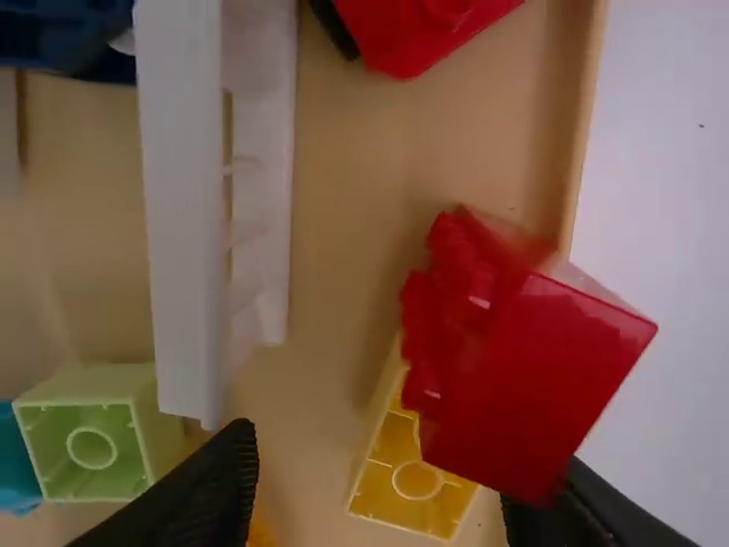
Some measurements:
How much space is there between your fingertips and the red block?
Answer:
2in
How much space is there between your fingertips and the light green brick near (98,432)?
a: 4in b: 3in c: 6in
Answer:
b
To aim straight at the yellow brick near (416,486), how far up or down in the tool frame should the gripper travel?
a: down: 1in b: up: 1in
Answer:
a
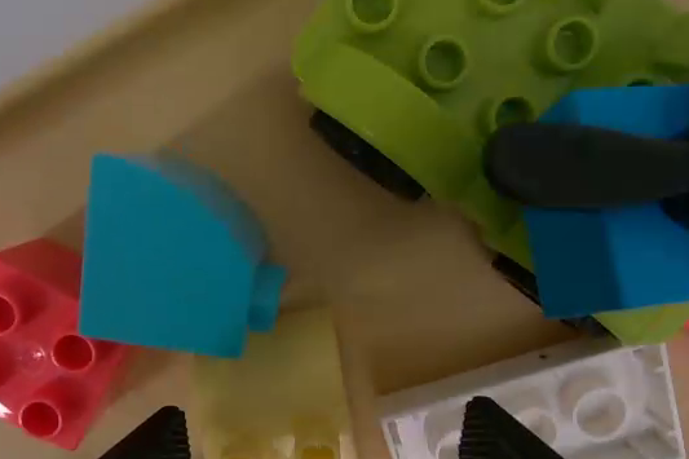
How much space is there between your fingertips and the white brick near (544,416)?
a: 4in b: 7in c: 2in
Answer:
c
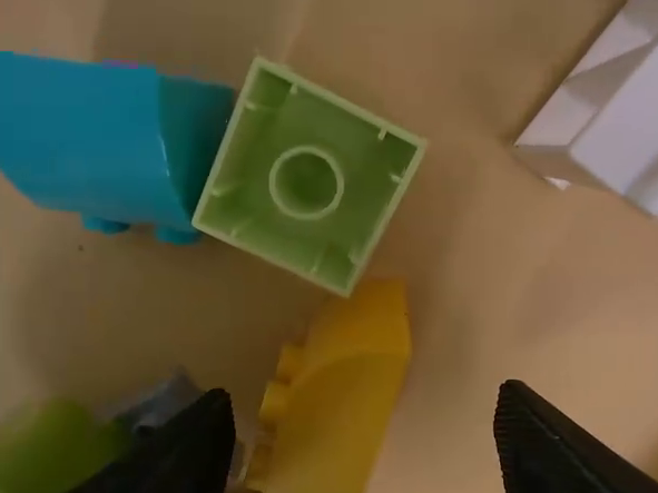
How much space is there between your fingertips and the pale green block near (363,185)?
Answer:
2in
